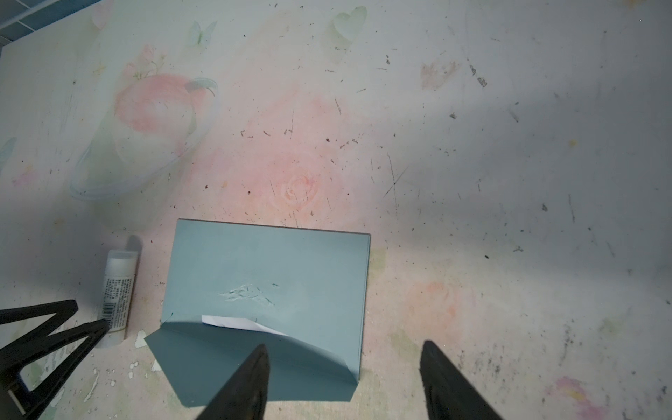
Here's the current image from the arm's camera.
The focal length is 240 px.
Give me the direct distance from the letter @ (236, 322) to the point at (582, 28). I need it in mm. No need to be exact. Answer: 358 millimeters
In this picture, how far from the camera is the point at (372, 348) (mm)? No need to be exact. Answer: 189 millimeters
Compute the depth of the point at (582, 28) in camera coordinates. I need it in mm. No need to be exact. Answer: 171 millimeters
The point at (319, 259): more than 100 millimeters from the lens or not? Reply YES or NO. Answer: YES
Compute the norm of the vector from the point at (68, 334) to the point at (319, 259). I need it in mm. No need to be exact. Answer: 236 millimeters
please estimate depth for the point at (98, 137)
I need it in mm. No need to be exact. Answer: 334 millimeters
